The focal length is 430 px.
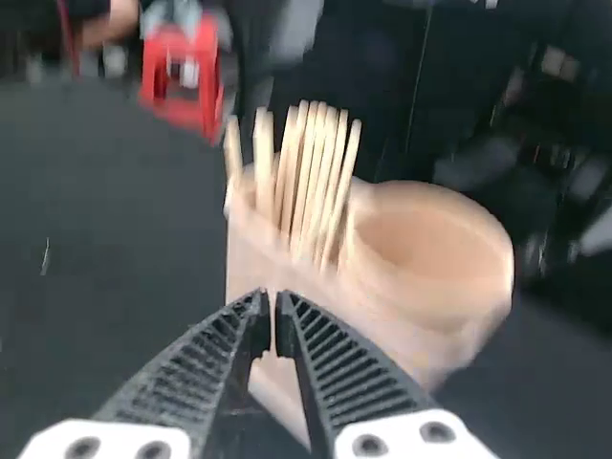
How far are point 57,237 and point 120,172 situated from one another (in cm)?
10.2

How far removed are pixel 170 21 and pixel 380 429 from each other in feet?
5.00

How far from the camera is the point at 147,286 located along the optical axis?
36.7cm

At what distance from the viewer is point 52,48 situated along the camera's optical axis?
4.242 ft

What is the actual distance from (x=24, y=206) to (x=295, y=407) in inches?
12.29

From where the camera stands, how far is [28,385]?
0.29 metres

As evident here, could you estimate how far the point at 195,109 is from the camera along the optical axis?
1.46 m

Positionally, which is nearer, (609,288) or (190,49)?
(609,288)

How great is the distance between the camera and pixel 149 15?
4.477 ft

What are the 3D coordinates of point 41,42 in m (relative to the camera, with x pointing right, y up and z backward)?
(-0.759, 0.531, -1.275)

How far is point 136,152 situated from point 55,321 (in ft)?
0.73

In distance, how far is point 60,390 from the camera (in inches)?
11.67

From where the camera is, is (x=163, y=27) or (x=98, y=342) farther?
(x=163, y=27)

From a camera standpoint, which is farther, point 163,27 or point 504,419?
point 163,27

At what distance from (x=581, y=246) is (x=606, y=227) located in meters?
0.06

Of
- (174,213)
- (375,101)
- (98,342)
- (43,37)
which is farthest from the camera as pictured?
(43,37)

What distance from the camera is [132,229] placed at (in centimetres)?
40.8

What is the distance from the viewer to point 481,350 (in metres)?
0.37

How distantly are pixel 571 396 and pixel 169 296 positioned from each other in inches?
13.34

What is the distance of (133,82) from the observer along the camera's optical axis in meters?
1.51

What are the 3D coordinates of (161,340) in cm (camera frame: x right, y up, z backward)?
(-10.7, -9.0, -33.4)

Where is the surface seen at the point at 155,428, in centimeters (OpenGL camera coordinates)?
(-2.5, -3.5, -7.5)

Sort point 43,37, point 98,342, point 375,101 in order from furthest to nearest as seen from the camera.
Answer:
1. point 43,37
2. point 375,101
3. point 98,342
